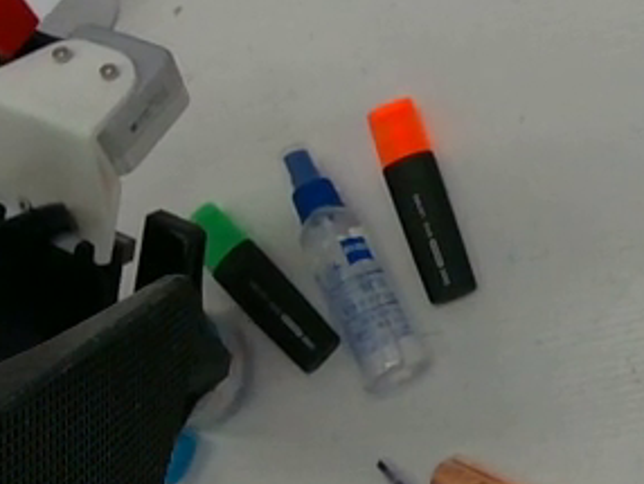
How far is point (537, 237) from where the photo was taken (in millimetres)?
416

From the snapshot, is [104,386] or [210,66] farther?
[210,66]

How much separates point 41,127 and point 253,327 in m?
0.199

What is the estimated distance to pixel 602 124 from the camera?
1.366ft

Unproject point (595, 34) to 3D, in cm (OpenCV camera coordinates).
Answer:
(13.8, -10.5, 42.9)

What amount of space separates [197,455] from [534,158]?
222mm

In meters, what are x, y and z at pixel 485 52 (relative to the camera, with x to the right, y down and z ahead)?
(0.085, -0.099, 0.451)

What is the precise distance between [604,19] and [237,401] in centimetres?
26.7

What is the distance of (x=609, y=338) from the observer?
0.392 m

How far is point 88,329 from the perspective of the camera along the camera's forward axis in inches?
4.93

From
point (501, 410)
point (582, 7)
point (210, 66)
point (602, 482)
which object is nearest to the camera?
point (602, 482)

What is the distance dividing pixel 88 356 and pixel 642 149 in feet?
1.134

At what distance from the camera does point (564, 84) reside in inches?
16.90

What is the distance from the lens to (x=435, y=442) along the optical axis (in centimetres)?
41.3

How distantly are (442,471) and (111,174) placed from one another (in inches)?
7.98

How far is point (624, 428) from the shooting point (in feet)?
1.246

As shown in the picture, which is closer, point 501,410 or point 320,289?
point 501,410

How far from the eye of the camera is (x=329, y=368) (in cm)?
44.2

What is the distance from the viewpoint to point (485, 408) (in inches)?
16.02

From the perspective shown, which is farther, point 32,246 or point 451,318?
point 451,318

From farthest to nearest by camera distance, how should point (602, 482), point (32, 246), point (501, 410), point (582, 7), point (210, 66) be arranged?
point (210, 66), point (582, 7), point (501, 410), point (602, 482), point (32, 246)

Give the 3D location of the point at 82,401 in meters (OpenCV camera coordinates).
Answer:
(-0.028, 0.019, 0.115)

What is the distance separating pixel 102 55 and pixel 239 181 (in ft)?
0.641
